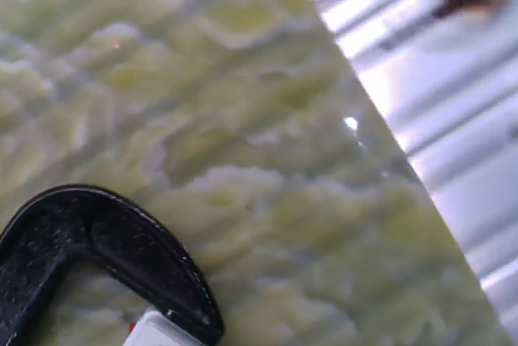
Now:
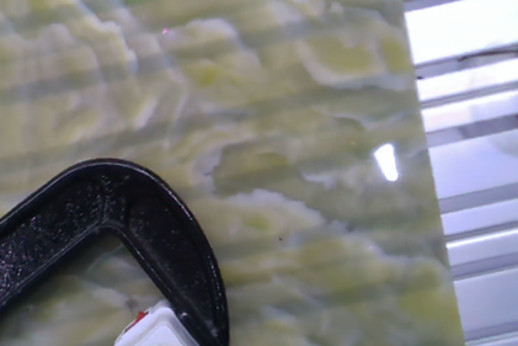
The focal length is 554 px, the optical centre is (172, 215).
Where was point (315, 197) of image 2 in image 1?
[267, 157]
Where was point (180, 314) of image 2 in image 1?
[167, 313]
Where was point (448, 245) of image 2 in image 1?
[412, 162]
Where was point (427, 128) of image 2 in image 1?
[349, 56]
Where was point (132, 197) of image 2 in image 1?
[89, 215]
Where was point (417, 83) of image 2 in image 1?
[323, 16]
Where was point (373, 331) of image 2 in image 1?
[367, 270]
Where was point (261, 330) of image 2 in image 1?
[257, 304]
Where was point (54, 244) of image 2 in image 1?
[30, 284]
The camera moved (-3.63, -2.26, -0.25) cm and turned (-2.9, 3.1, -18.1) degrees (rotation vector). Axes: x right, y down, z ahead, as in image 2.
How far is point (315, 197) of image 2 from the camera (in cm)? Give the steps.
Same point in image 1: (267, 157)
Lens distortion: small
Without the rotation = (267, 157) rotated by (2.9, -3.1, 18.1) degrees = (255, 157)
Shift in x = 255 − 315 = -60 px
Pixels from centre = 255 − 172 = 83 px
Depth = (focal length × move right − pixels from centre × move ahead) ÷ shift = (554 × (-3.63) − 83 × (-0.25)) ÷ (-60) = (-2011.02 − (-20.75)) ÷ (-60) = -1990.27 ÷ (-60) = 33.2 cm
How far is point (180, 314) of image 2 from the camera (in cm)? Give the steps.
Same point in image 1: (167, 313)
Lens distortion: small
Without the rotation = (167, 313) rotated by (2.9, -3.1, 18.1) degrees = (112, 274)
Shift in x = 112 − 180 = -68 px
Pixels from centre = 112 − 172 = -60 px
Depth = (focal length × move right − pixels from centre × move ahead) ÷ shift = (554 × (-3.63) − (-60) × (-0.25)) ÷ (-68) = (-2011.02 − 15) ÷ (-68) = -2026.02 ÷ (-68) = 29.8 cm
